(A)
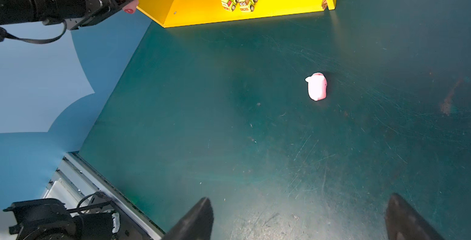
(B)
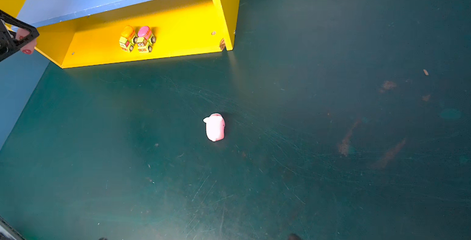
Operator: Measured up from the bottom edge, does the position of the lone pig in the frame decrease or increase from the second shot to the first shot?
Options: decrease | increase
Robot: increase
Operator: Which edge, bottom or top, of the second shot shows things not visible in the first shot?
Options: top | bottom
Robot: top
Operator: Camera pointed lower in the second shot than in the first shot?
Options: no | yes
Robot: no
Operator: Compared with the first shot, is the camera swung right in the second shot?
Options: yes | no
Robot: yes
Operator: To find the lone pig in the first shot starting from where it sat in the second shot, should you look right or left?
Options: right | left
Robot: right
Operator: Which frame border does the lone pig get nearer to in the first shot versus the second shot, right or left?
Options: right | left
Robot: right
